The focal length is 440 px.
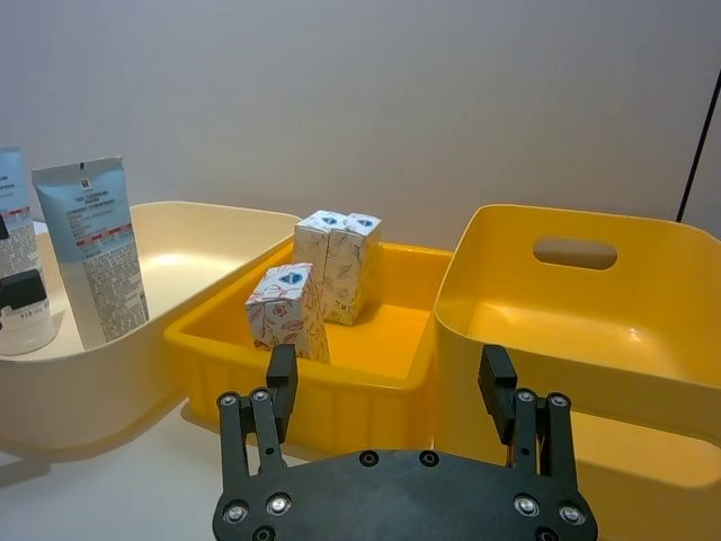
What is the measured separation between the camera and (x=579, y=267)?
0.471 metres

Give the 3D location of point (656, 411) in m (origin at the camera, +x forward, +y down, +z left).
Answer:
(0.193, 0.062, -0.129)

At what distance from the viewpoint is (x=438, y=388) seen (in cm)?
25.1

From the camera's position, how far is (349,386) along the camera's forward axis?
0.254 m

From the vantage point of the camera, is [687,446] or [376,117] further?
[376,117]

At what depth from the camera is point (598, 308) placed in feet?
1.518

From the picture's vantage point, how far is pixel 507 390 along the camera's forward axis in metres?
0.154

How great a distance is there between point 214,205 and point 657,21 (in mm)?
509

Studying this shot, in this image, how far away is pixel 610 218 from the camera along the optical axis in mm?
436

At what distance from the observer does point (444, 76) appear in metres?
0.456

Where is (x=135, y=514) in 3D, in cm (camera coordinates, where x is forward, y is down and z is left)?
(25.3, 14.1, 13.1)

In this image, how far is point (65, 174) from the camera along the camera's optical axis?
0.296 m

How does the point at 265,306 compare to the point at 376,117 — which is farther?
the point at 376,117

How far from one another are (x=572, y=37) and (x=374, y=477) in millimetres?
439

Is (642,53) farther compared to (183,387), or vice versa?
(642,53)

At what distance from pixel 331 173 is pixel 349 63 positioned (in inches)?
4.87

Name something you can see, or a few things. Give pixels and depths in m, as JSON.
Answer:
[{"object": "cartons", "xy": [287, 310], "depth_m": 0.277}]
